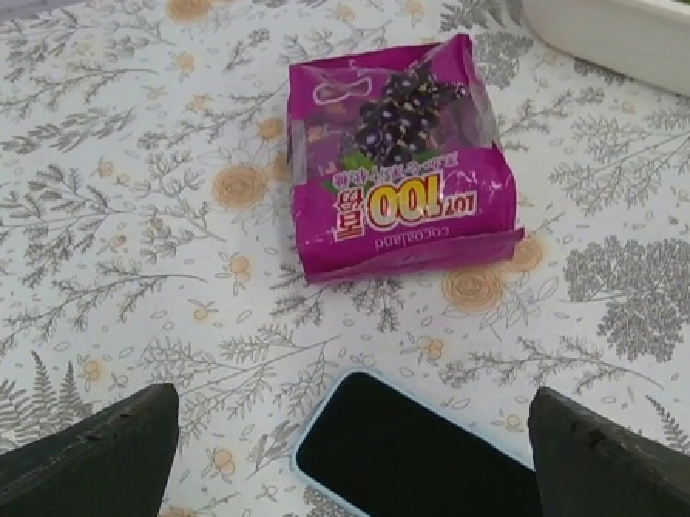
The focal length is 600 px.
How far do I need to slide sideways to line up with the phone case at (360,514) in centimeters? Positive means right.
0.3
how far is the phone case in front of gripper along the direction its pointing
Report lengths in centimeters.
5.3
